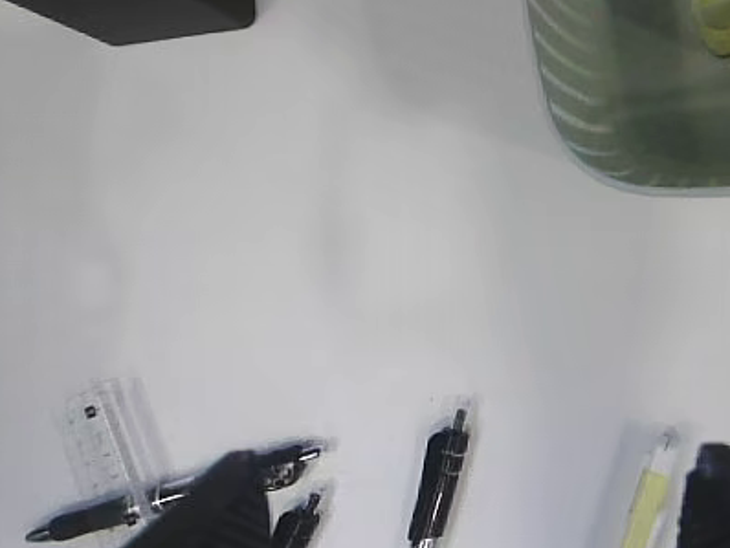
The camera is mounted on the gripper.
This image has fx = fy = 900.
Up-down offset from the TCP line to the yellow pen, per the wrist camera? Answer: down by 0.145 m
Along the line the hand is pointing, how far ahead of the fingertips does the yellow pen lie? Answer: 0.167 m
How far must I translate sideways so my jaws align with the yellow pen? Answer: right by 0.069 m
